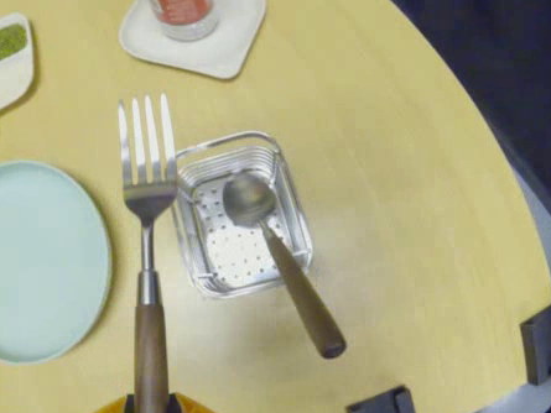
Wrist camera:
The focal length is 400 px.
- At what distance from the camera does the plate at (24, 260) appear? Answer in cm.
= 31.0
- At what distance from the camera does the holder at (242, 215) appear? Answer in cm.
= 30.6
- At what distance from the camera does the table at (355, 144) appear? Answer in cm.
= 34.2
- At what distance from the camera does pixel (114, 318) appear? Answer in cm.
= 30.6
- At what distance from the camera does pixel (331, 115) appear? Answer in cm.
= 34.8
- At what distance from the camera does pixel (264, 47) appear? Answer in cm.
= 36.6
